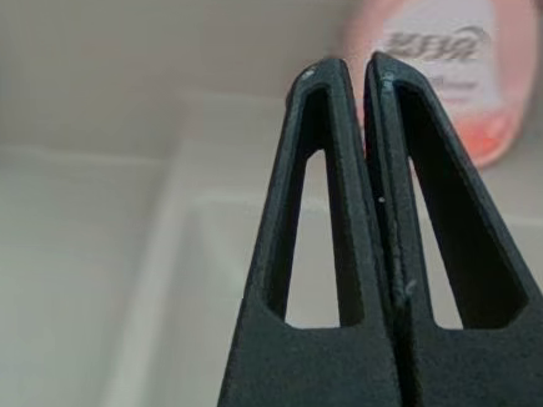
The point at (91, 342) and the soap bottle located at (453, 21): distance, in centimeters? about 26.2 cm
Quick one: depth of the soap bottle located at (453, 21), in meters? about 0.442 m
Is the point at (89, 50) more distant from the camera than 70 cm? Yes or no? no
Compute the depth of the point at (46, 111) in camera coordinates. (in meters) about 0.567 m
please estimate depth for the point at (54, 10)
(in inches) about 20.8 in
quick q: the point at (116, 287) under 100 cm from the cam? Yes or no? yes
